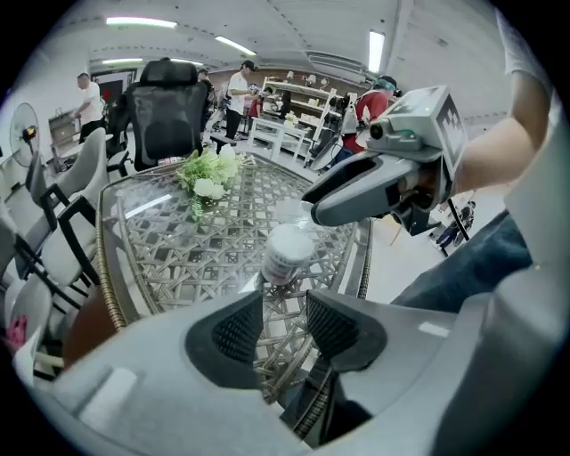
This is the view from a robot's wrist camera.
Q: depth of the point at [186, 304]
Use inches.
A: Depth: 5.3 in.
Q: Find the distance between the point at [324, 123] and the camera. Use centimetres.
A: 269.0 cm from the camera.
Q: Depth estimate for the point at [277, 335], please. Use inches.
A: Close to 5.6 in.
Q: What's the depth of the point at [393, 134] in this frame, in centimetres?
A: The camera is 10.0 cm from the point at [393, 134].
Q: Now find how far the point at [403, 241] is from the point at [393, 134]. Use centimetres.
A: Best guess: 265.4 cm.
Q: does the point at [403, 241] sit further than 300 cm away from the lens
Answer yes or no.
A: no
